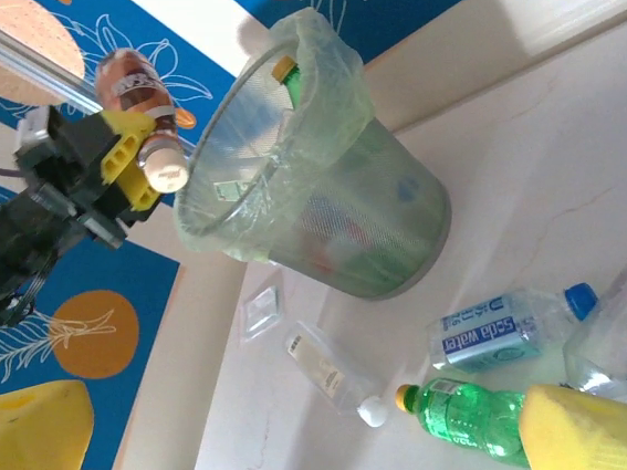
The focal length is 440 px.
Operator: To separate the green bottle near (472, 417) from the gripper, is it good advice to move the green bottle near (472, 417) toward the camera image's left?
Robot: No
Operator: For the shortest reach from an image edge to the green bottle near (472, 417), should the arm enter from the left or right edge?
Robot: Right
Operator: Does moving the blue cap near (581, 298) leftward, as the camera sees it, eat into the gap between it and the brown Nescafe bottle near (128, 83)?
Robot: Yes
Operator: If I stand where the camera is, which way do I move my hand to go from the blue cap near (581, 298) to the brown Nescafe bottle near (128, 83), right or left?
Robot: Left
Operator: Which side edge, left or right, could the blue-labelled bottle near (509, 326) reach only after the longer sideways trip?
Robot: Left
